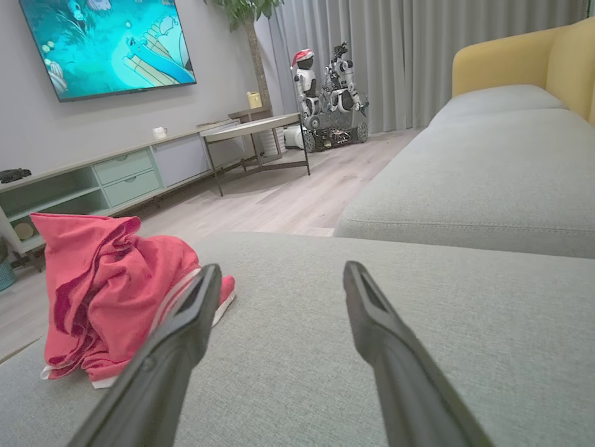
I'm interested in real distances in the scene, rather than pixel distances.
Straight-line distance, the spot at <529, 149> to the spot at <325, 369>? 0.741 m
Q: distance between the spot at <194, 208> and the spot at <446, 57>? 2.807 m
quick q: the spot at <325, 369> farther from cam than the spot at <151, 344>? yes
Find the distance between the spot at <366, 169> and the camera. 2.276 m
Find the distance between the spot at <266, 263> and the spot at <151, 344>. 0.363 m
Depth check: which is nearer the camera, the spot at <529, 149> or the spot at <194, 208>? the spot at <529, 149>
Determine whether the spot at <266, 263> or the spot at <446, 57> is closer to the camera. the spot at <266, 263>
